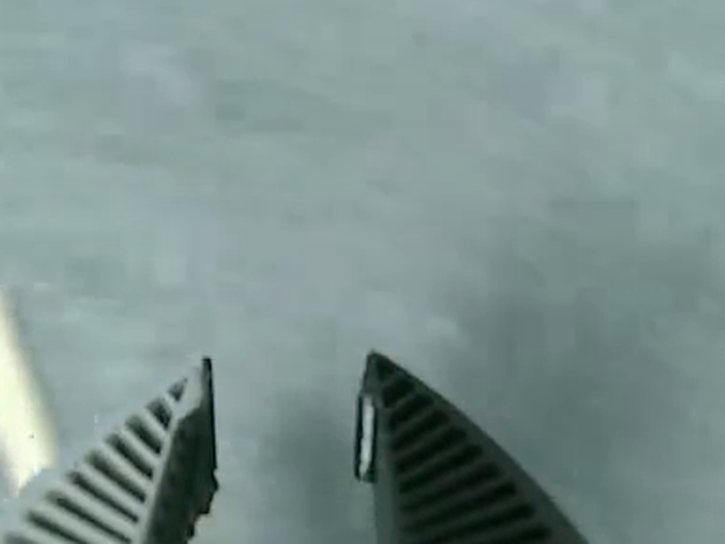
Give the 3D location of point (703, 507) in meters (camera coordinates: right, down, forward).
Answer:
(0.075, 0.052, 0.193)

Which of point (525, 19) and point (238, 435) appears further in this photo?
point (525, 19)

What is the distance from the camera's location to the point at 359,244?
0.18 meters

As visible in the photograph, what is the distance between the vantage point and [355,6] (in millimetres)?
187

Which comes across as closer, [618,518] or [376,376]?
[376,376]

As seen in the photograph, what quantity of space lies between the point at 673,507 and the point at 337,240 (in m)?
0.09

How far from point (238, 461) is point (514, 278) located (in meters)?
0.07

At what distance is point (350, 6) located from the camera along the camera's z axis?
0.19 m

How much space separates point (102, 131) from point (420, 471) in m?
0.11

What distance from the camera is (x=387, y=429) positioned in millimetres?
112

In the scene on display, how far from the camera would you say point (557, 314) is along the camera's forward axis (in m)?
0.19

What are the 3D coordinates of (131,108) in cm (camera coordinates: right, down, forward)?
(-4.8, -3.4, 17.5)

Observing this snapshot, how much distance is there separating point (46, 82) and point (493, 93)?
0.314 feet

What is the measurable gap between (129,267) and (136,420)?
2.62 inches

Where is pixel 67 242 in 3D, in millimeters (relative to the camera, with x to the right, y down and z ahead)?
(-60, -6, 170)

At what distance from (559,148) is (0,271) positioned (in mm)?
122

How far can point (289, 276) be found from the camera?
0.18 metres

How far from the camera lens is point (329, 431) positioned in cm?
17.7

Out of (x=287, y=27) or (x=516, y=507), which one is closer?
(x=516, y=507)

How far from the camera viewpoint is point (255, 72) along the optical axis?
181 mm

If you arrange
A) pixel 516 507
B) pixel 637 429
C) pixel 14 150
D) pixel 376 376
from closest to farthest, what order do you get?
1. pixel 516 507
2. pixel 376 376
3. pixel 14 150
4. pixel 637 429

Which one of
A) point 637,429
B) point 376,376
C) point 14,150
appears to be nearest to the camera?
point 376,376

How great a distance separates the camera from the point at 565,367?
18.9 centimetres
